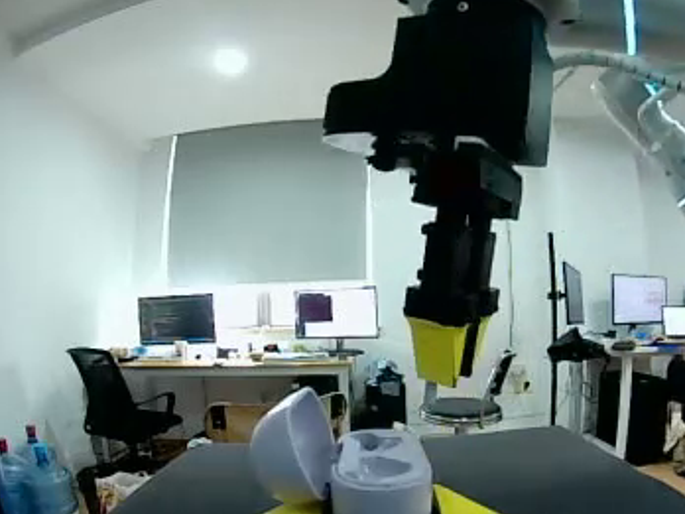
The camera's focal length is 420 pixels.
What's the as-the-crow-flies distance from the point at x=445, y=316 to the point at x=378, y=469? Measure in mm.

I'd say 92 mm.

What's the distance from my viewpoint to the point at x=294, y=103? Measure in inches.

I'd estimate 113.4 in.

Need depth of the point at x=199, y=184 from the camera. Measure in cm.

It's 309.2 cm away.

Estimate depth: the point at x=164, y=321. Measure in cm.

271.0 cm.

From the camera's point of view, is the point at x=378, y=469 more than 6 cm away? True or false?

true

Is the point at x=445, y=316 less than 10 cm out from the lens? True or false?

false

